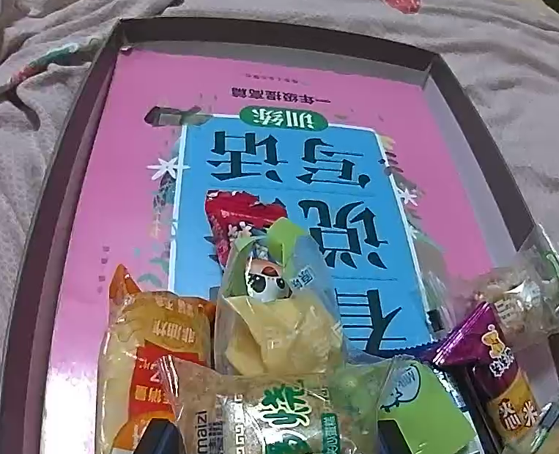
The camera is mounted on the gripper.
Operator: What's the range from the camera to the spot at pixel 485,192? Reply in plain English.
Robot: The distance from the camera to the spot at pixel 485,192 is 24.6 cm.
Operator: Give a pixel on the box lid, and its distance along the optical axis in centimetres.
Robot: 43,223, 16.7 cm
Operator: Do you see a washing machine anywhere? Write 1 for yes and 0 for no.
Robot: 0
